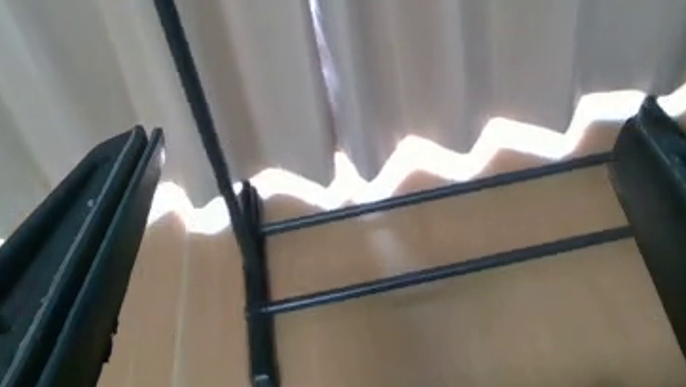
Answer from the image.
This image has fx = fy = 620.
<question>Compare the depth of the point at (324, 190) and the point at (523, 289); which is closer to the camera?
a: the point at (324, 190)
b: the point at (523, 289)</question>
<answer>b</answer>
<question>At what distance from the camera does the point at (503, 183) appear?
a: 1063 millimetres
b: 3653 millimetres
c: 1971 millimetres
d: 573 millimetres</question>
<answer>a</answer>
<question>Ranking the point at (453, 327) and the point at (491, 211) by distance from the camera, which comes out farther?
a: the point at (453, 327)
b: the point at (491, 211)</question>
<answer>b</answer>
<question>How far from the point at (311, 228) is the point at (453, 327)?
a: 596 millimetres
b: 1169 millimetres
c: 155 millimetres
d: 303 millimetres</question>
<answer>d</answer>
